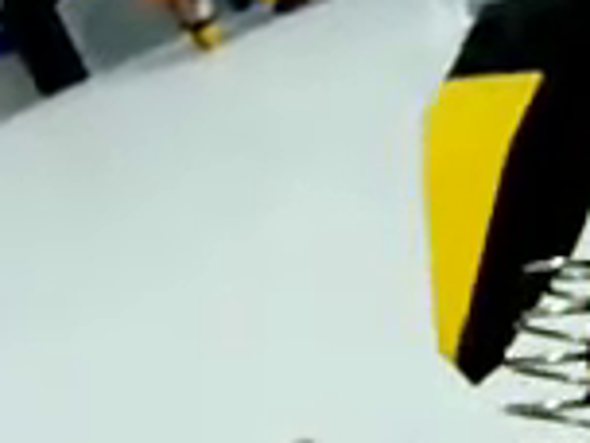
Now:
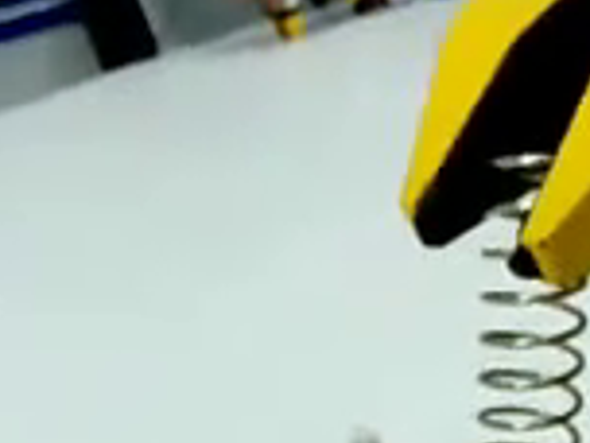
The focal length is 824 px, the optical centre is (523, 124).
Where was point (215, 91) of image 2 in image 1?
[147, 108]
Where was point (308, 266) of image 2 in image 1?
[251, 276]
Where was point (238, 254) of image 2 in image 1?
[181, 272]
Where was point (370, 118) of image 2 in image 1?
[300, 119]
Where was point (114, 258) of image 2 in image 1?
[61, 291]
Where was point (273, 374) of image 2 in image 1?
[226, 391]
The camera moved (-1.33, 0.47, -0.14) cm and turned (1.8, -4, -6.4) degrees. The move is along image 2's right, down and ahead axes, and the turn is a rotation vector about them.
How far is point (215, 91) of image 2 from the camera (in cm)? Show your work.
Same point in image 1: (147, 108)
Lens distortion: too large to triangulate
Depth by eye ~ 105.9 cm
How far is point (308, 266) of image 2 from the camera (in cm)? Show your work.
Same point in image 1: (251, 276)
Lens distortion: too large to triangulate
Depth by eye ~ 55.6 cm
